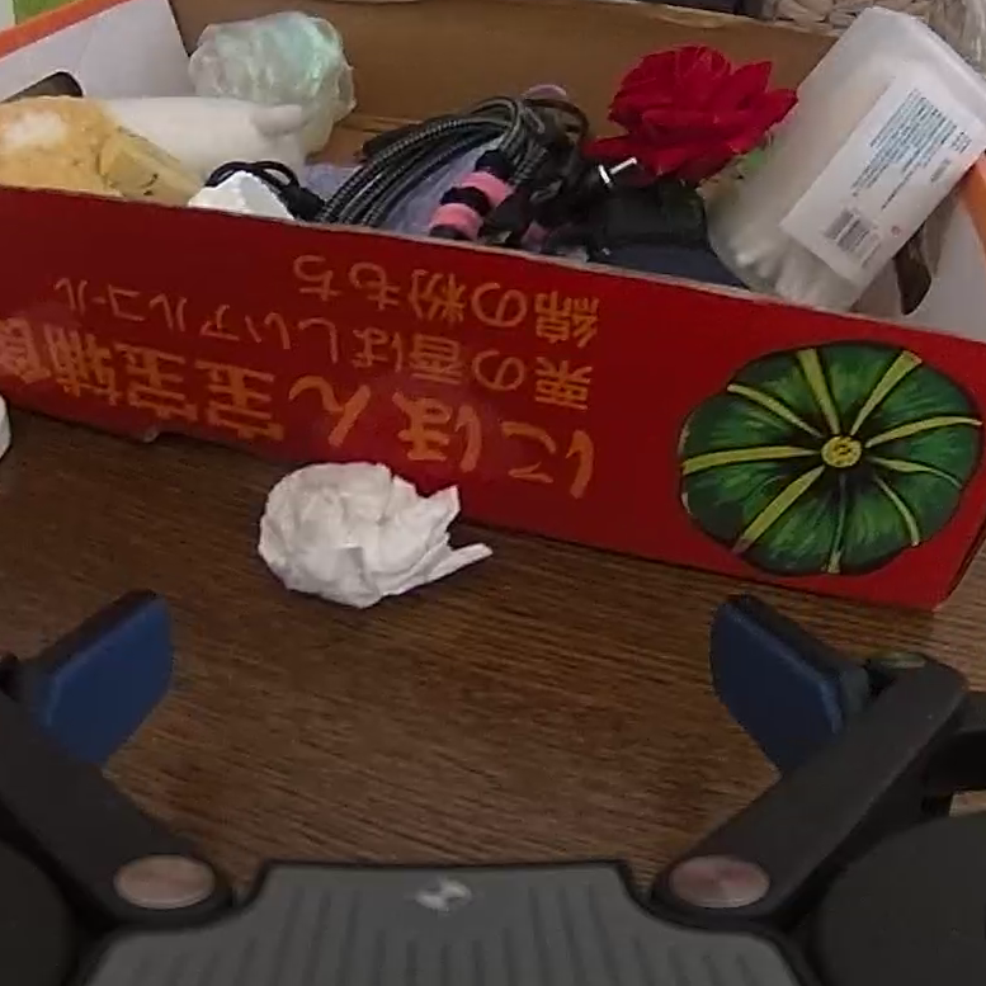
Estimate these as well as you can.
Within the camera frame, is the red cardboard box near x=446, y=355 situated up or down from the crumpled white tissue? Up
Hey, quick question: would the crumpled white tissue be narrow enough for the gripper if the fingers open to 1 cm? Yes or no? No
